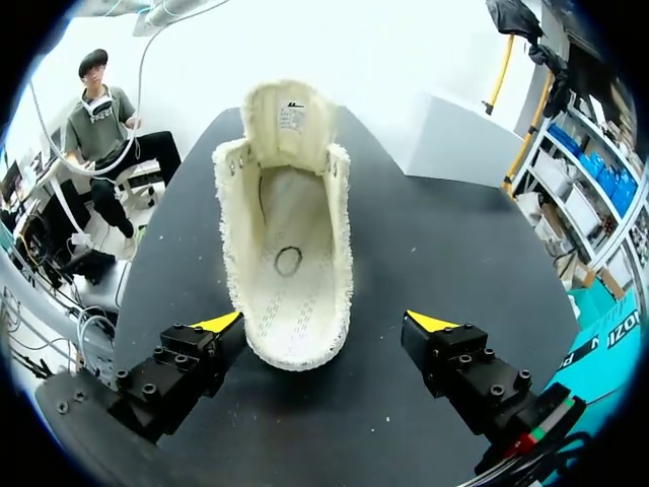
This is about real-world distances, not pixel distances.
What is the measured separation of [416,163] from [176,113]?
5.470 ft

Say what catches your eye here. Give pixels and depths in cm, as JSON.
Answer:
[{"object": "shoe", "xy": [288, 237], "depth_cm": 19.5}]

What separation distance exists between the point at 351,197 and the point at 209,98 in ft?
4.873

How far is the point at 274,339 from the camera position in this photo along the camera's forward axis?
0.441ft

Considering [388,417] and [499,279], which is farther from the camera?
[499,279]

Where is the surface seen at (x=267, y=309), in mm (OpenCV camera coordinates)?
(-43, 51, 149)

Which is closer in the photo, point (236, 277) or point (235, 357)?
point (235, 357)

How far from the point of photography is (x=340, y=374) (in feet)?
0.436

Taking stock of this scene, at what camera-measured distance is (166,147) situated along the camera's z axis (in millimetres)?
975

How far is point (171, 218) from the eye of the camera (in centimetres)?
20.9

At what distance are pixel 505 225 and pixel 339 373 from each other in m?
0.363

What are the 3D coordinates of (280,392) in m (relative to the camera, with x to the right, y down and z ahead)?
(-0.032, 0.105, 0.120)

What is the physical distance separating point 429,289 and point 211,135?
467 mm

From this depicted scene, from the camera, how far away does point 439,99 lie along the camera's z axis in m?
0.215

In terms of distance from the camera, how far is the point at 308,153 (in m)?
0.179

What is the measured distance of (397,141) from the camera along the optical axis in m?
0.325

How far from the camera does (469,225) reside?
0.259 meters
